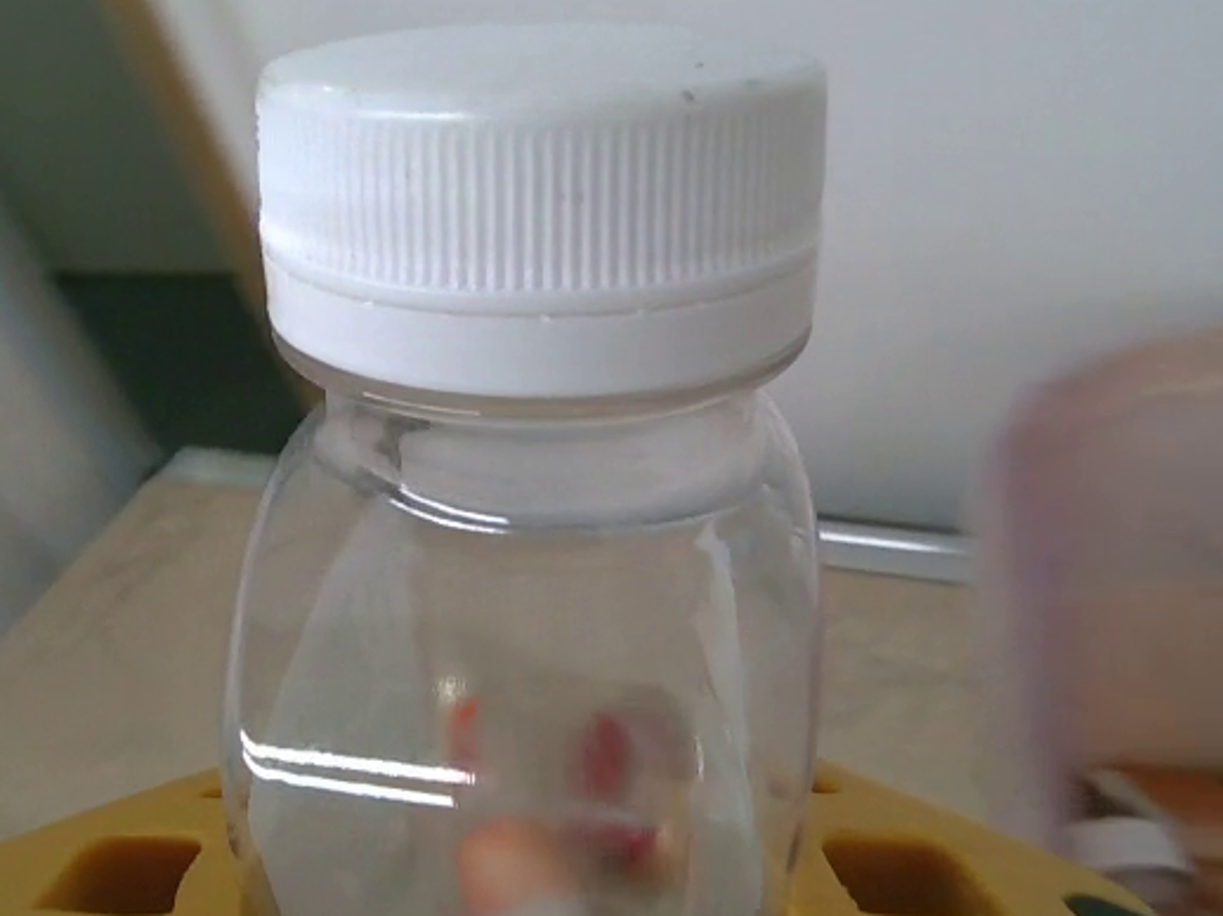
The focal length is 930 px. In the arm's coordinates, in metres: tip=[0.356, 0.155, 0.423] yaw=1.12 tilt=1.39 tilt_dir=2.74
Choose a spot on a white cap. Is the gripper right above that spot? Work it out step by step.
White cap: pixel (511, 208)
Where the gripper would land: (516, 785)
Offset right in the image: about 0.016 m
Offset up in the image: about -0.007 m (measured in the arm's xy plane; from this camera angle, the point appears above the landing spot)
Image right, in the arm's axes = (cos(yaw), sin(yaw)) = (cos(1.12), sin(1.12)) = (0.436, 0.900)
Image up, in the arm's axes = (-sin(yaw), cos(yaw)) = (-0.900, 0.436)
Move = offset right * image right + offset up * image up = 0.016 * (0.436, 0.900) + (-0.007) * (-0.900, 0.436) = (0.013, 0.011) m
Goal = tip + move = (0.356, 0.155) + (0.013, 0.011) = (0.369, 0.166) m
Distance to move = sqrt(0.013^2 + 0.011^2) = 0.017 m
Lined up (within 0.02 m)? 0.017 < 0.02, so yes
